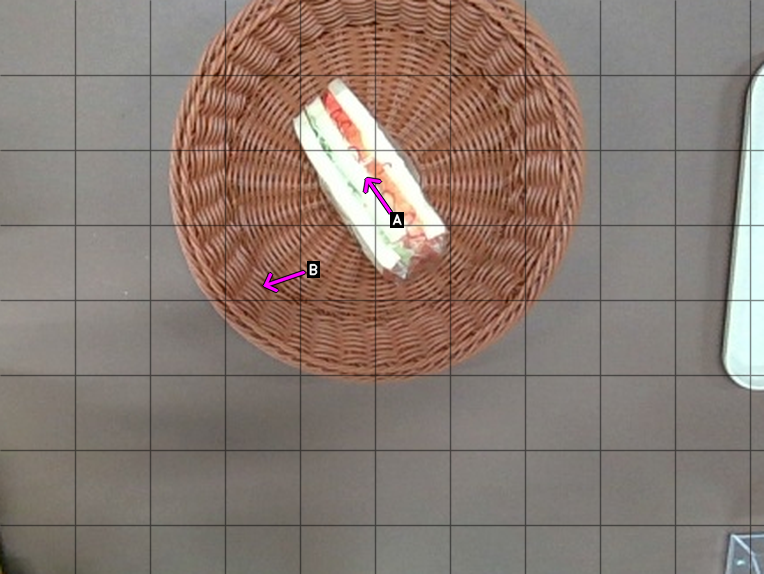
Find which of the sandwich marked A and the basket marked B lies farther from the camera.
The basket.
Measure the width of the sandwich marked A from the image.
5.3 centimetres.
